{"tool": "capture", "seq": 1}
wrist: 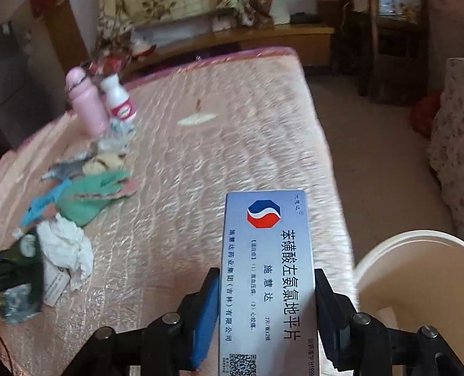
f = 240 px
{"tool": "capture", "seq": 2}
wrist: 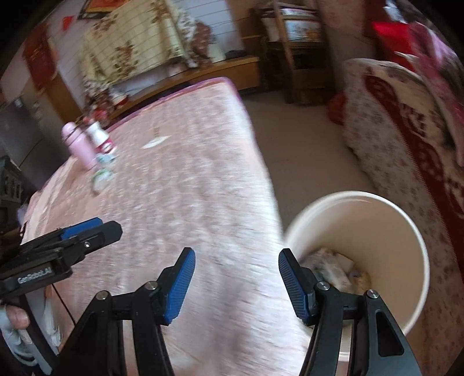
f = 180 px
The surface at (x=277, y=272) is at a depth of 15 centimeters.
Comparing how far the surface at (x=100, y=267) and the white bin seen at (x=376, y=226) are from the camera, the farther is the white bin seen at (x=376, y=226).
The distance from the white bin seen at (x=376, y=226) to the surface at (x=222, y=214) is 29 centimeters.
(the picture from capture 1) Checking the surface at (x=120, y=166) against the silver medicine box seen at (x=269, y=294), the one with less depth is the silver medicine box seen at (x=269, y=294).
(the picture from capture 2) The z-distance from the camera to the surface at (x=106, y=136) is 38 centimeters.
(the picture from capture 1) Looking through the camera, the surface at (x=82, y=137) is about 51 centimeters away.
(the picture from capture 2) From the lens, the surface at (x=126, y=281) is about 17 centimeters away.
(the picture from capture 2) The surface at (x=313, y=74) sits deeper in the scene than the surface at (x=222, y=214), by 74 centimeters.
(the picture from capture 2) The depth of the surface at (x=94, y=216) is 26 centimeters.
